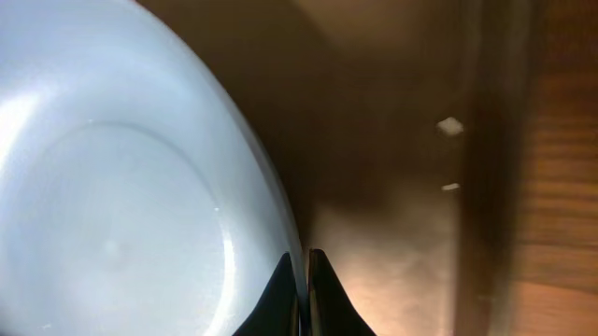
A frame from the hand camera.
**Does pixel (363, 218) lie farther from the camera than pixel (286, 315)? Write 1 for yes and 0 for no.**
1

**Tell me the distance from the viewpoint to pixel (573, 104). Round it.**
roughly 0.11 metres

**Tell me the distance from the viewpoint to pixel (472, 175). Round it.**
roughly 0.11 metres

